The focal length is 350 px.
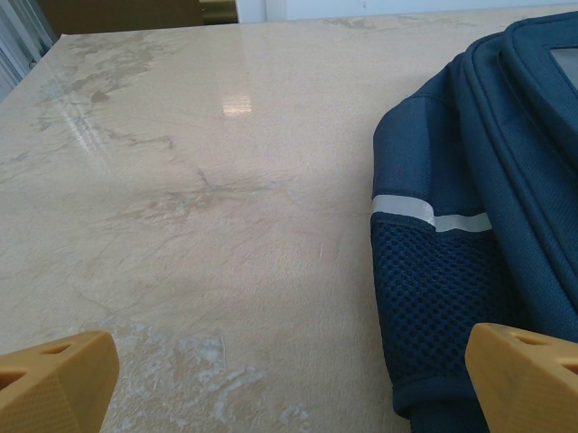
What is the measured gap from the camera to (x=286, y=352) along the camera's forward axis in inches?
6.20

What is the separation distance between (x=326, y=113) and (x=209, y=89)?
0.104 metres

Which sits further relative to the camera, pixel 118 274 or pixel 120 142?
pixel 120 142

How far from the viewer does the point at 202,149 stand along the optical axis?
0.816 feet

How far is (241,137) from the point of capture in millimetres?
254

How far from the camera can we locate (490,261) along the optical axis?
0.450ft

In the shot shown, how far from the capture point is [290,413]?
14.2 centimetres

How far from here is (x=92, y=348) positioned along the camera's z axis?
0.084m

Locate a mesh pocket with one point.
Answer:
(433, 298)

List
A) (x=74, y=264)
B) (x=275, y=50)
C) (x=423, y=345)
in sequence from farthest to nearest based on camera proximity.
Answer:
1. (x=275, y=50)
2. (x=74, y=264)
3. (x=423, y=345)

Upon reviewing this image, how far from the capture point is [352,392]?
5.72 inches

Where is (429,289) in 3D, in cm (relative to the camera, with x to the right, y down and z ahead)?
(5.4, 2.8, 13.1)

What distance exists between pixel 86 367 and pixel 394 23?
39.1 cm

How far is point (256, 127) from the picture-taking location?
0.854 ft

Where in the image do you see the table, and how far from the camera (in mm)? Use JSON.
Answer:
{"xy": [181, 225], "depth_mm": 207}

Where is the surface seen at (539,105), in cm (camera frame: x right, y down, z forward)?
(11.0, -4.7, 15.0)

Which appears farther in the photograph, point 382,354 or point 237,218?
point 237,218

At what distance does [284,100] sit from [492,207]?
186 mm

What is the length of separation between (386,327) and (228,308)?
0.079m
